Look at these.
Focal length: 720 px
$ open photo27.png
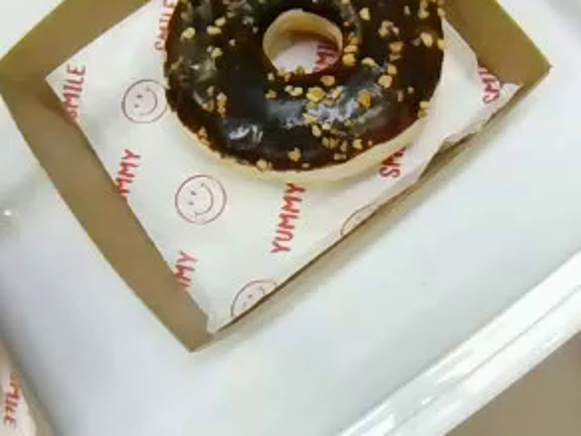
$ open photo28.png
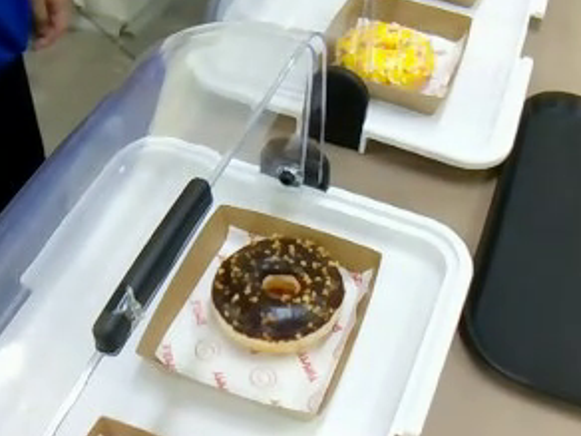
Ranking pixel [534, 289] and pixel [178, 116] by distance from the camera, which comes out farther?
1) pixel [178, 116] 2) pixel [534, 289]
2) pixel [534, 289]

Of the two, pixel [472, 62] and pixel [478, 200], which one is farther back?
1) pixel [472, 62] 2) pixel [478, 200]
1) pixel [472, 62]

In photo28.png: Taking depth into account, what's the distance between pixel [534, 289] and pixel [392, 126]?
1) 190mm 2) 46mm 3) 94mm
1) 190mm

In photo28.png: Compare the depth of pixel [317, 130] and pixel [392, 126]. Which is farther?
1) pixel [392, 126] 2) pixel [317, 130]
1) pixel [392, 126]

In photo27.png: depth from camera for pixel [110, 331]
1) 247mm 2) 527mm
1) 247mm

